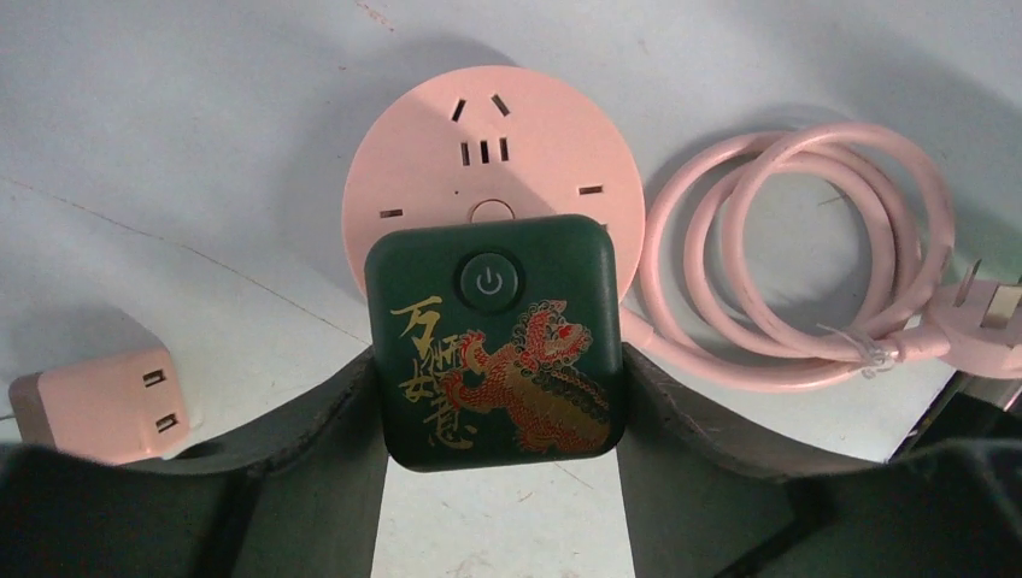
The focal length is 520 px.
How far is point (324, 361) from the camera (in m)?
0.207
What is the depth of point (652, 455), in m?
0.107
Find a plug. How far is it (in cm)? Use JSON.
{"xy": [974, 312], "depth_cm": 17.6}
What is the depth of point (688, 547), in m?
0.086
